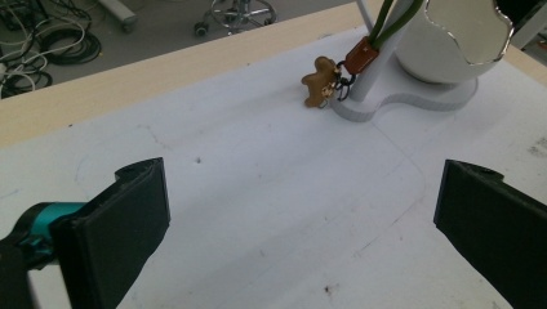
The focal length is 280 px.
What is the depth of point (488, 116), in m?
0.37
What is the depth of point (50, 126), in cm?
26.5
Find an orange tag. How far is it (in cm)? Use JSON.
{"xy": [363, 54], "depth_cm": 27.0}
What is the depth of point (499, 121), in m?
0.37
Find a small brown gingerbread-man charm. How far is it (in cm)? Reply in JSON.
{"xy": [320, 80], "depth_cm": 31.1}
